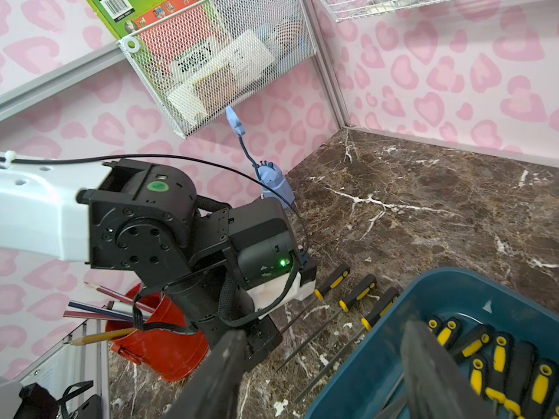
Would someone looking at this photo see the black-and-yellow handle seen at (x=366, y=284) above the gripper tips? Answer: Yes.
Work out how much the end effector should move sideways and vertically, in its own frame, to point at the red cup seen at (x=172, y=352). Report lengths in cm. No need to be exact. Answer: Left 21 centimeters and down 30 centimeters.
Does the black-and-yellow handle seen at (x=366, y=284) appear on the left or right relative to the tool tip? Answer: Right.
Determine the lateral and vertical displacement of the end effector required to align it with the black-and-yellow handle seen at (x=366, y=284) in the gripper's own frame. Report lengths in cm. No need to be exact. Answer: Right 7 centimeters and down 22 centimeters.
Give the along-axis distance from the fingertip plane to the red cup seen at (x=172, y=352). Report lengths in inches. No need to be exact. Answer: 8 inches.
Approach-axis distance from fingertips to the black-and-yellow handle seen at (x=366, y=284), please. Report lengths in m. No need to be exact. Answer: 0.25 meters.
